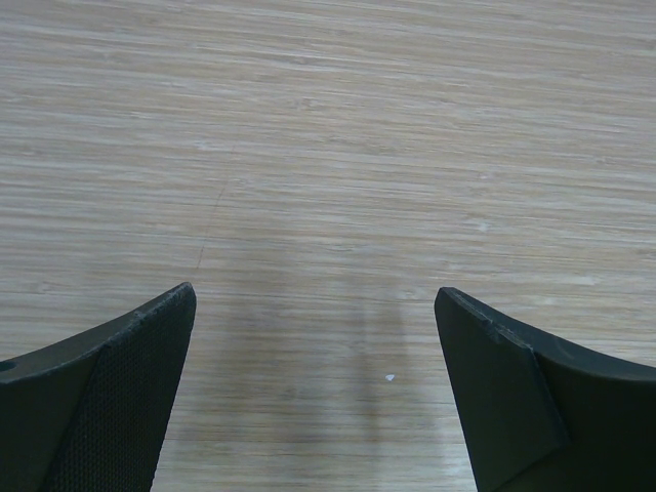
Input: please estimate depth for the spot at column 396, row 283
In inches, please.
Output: 8.0 inches
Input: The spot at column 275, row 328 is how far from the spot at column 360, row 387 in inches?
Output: 1.9 inches
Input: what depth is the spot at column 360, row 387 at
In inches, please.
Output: 7.2 inches
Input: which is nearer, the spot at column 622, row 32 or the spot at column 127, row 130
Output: the spot at column 127, row 130
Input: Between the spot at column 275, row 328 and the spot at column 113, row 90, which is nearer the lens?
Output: the spot at column 275, row 328
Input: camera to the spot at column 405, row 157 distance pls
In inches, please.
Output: 9.2 inches
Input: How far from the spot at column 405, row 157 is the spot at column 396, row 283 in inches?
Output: 3.0 inches
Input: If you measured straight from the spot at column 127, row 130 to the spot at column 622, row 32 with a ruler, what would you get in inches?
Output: 13.9 inches
